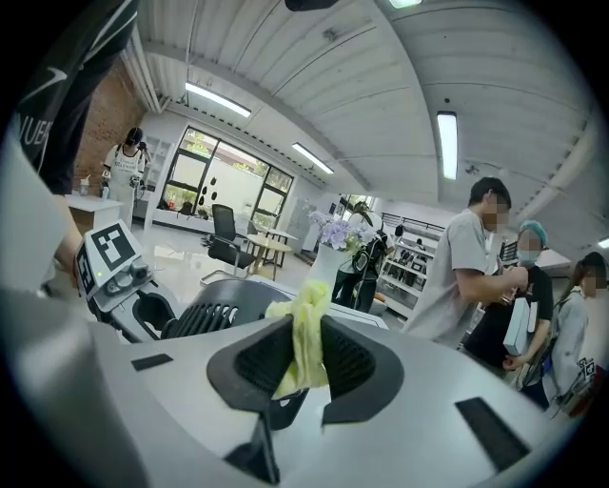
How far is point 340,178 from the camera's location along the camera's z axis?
4.001 metres

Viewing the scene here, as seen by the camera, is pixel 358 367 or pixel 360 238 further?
pixel 360 238

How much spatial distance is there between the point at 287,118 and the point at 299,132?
59.4cm

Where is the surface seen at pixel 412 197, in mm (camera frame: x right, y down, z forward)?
(2561, -1162, 2962)

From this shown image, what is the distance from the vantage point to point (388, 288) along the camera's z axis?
3490 mm

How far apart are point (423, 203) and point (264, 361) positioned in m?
3.969

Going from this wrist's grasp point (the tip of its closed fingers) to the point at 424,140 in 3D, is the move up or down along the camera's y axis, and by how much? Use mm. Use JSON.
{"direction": "up", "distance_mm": 1551}

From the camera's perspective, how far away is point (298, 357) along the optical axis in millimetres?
91

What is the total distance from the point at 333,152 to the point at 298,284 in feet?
9.277

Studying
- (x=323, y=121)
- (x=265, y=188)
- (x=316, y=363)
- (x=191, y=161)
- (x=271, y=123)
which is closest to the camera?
(x=316, y=363)

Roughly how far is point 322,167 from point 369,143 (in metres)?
1.189

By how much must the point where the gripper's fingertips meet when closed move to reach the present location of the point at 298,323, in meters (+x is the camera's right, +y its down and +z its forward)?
(0.000, 0.003, -0.011)

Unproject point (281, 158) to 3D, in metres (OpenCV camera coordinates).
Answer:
(-0.791, -2.585, 3.873)

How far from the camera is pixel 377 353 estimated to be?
57 mm

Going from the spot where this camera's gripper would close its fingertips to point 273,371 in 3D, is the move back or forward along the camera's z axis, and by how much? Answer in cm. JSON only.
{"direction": "back", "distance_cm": 3.2}

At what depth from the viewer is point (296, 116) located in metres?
2.009

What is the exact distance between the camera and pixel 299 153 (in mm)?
3520

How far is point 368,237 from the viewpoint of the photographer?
0.286m

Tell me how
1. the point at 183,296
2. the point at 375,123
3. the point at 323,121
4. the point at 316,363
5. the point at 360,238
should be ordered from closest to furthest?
the point at 316,363, the point at 360,238, the point at 183,296, the point at 375,123, the point at 323,121

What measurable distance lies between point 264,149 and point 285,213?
205.4 cm

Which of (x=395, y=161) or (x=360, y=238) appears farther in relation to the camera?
(x=395, y=161)

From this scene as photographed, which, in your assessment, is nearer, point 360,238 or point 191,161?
point 360,238

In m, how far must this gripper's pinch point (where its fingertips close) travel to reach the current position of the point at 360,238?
0.252

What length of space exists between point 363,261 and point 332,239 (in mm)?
995

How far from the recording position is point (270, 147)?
3574mm

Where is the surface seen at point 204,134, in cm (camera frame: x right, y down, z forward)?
(-270.7, -288.7, 271.1)

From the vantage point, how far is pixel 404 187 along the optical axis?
2928 mm
